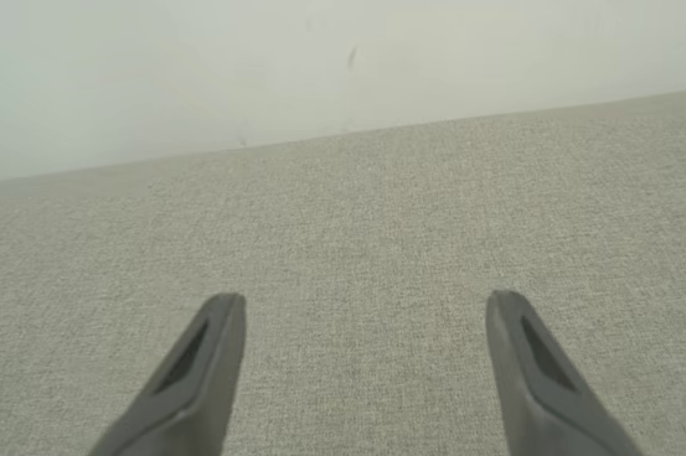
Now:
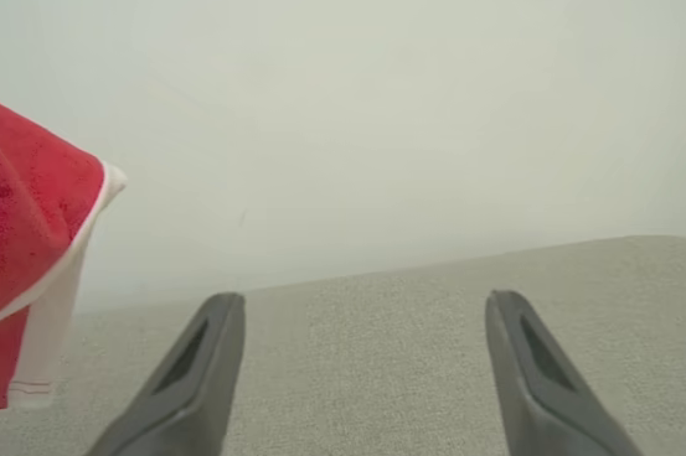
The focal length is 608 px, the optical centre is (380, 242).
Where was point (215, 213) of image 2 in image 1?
[322, 51]
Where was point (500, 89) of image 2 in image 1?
out of view
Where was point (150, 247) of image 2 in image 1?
[251, 91]
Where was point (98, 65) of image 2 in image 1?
out of view
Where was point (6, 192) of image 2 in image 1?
moved
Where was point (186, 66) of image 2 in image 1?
out of view
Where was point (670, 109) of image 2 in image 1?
out of view
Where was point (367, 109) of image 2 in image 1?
out of view
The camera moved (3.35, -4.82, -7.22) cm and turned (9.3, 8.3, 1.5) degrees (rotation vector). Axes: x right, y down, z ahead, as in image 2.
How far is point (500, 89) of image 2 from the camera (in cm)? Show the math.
Match in image 1: out of view, so can't triangulate
Depth by eye ≈ 57.6 cm
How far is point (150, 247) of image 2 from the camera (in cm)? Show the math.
Match in image 1: (251, 91)
Lens distortion: small
With the camera's turn undone = (251, 91) rotated by (-9.3, -8.3, -1.5) degrees = (157, 193)
Parallax in y = 193 − 247 = -54 px
Pixels from centre = 193 − 242 = -49 px
Depth = (focal length × move down − pixels from centre × move ahead) / parallax = (608 × (-4.82) − (-49) × (-7.22)) / (-54) = (-2930.56 − 353.78) / (-54) = -3284.34 / (-54) = 60.8 cm
